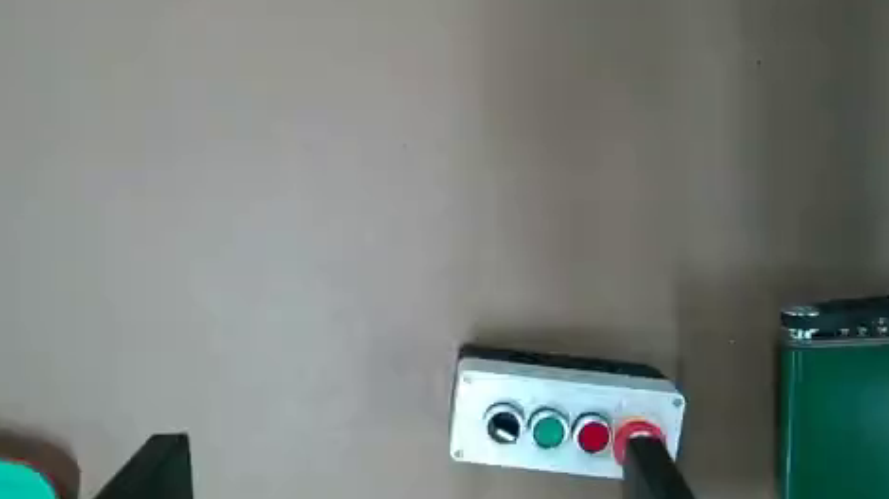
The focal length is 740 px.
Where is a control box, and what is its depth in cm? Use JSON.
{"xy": [568, 411], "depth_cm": 54.5}
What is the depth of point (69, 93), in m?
0.579
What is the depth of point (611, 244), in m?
0.600
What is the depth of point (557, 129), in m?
0.590
